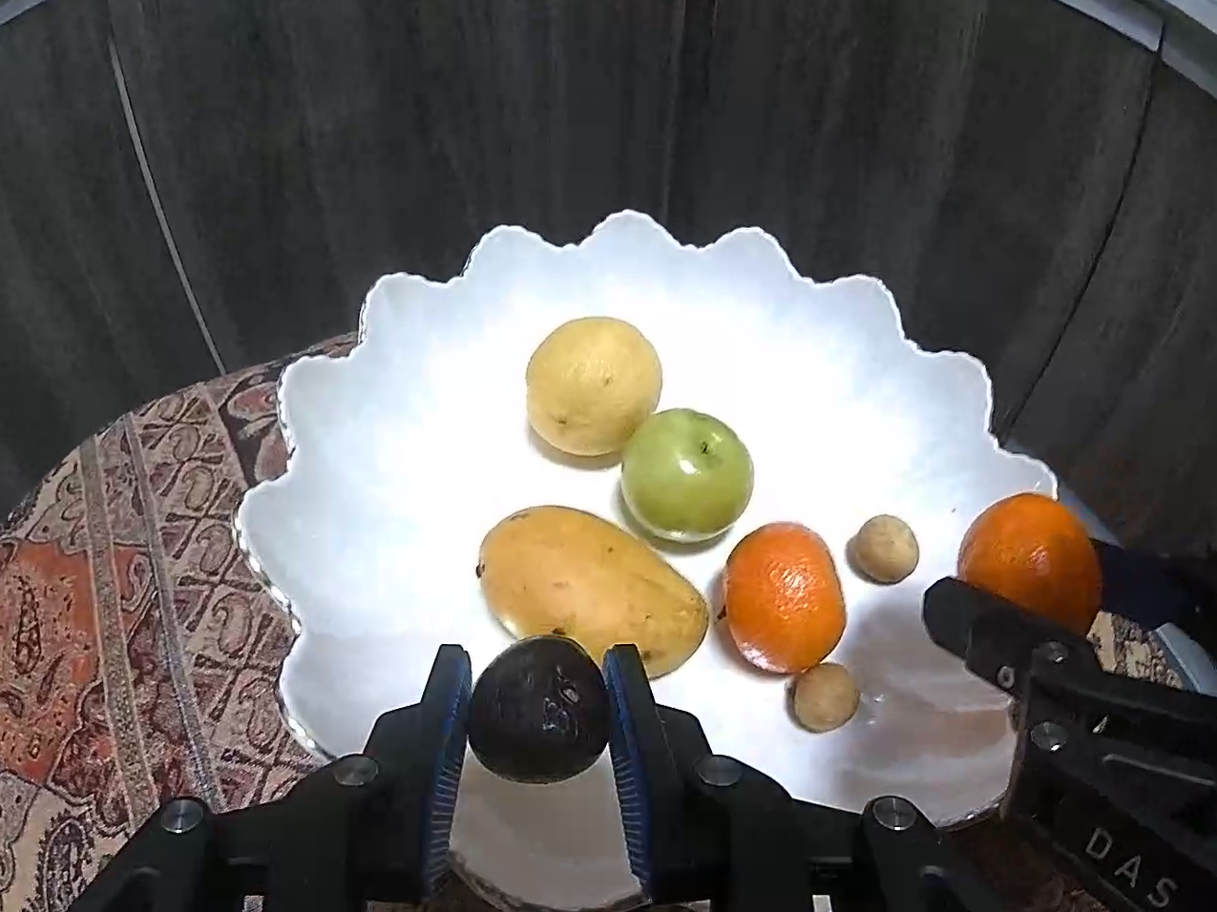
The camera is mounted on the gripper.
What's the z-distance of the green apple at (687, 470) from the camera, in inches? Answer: Looks like 7.5 in.
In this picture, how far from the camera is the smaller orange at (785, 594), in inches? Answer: It's roughly 6.4 in from the lens.
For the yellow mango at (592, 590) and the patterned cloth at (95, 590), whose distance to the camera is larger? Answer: I'd go with the patterned cloth.
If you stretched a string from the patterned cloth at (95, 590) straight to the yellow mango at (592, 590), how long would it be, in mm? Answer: They're about 223 mm apart.
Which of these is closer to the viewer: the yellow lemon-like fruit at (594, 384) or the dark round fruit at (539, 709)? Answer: Should be the dark round fruit.
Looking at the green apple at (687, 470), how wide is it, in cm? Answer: About 4.7 cm, judging by the image.
